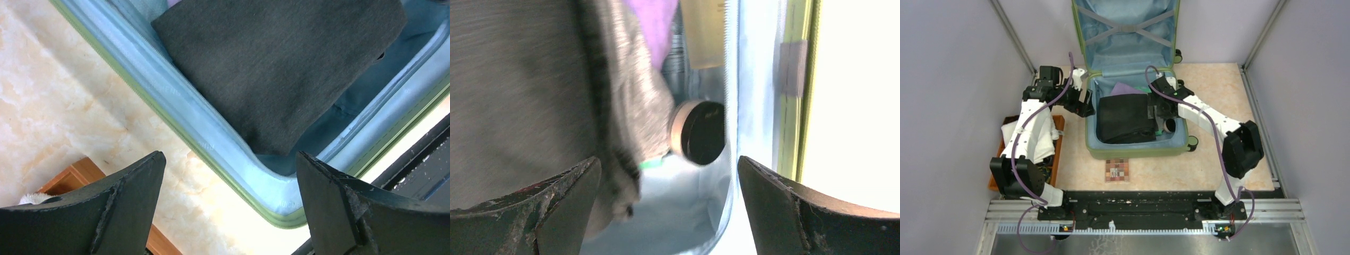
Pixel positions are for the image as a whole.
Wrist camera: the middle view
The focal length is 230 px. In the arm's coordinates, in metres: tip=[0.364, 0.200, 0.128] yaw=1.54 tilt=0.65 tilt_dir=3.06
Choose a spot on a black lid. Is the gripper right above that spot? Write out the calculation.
Black lid: pixel (704, 132)
Where the gripper would land: (667, 137)
Gap right in the picture ≈ 0.034 m
Gap up in the picture ≈ 0.004 m
Picture right, in the arm's axes = (cos(yaw), sin(yaw)) = (cos(1.54), sin(1.54)) = (0.031, 1.000)
Picture up, in the arm's axes = (-sin(yaw), cos(yaw)) = (-1.000, 0.031)
Move = gap right × picture right + gap up × picture up = 0.034 × (0.031, 1.000) + 0.004 × (-1.000, 0.031) = (-0.003, 0.034) m
New position = tip + move = (0.364, 0.200) + (-0.003, 0.034) = (0.361, 0.234) m
Length of the move = √((-0.003)² + 0.034²) = 0.034 m
Lined up (within 0.02 m)? 0.034 ≥ 0.02, so no
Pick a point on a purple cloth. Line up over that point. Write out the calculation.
Purple cloth: pixel (655, 26)
Where the gripper would land: (667, 137)
Gap right in the picture ≈ -0.010 m
Gap up in the picture ≈ 0.093 m
Picture right, in the arm's axes = (cos(yaw), sin(yaw)) = (cos(1.54), sin(1.54)) = (0.031, 1.000)
Picture up, in the arm's axes = (-sin(yaw), cos(yaw)) = (-1.000, 0.031)
Move = gap right × picture right + gap up × picture up = -0.010 × (0.031, 1.000) + 0.093 × (-1.000, 0.031) = (-0.093, -0.007) m
New position = tip + move = (0.364, 0.200) + (-0.093, -0.007) = (0.271, 0.193) m
Length of the move = √((-0.093)² + (-0.007)²) = 0.093 m
Lined up before moving (within 0.02 m)? 0.093 ≥ 0.02, so no
